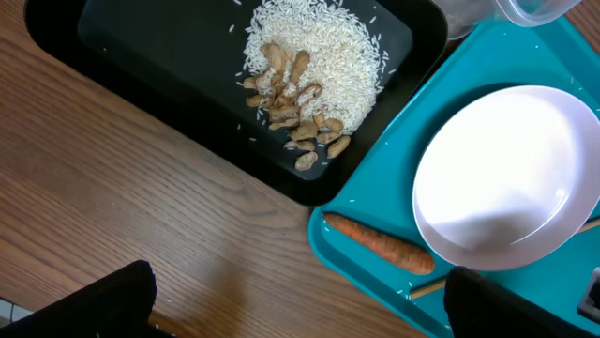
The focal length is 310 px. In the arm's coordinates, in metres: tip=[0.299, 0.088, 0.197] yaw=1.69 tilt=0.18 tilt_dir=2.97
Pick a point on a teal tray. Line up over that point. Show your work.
Teal tray: pixel (509, 55)
Spot straight below the gripper: (289, 146)
Offset right in the picture ≈ 0.198 m
Offset up in the picture ≈ 0.084 m
Picture right, in the arm's axes = (cos(yaw), sin(yaw)) = (cos(1.69), sin(1.69)) = (-0.119, 0.993)
Picture up, in the arm's axes = (-sin(yaw), cos(yaw)) = (-0.993, -0.119)
Move = offset right × picture right + offset up × picture up = 0.198 × (-0.119, 0.993) + 0.084 × (-0.993, -0.119) = (-0.107, 0.187) m
Target = tip + move = (0.299, 0.088) + (-0.107, 0.187) = (0.192, 0.275) m
Distance to move = √((-0.107)² + 0.187²) = 0.215 m
Lined up before the move (within 0.02 m)? 0.215 ≥ 0.02, so no
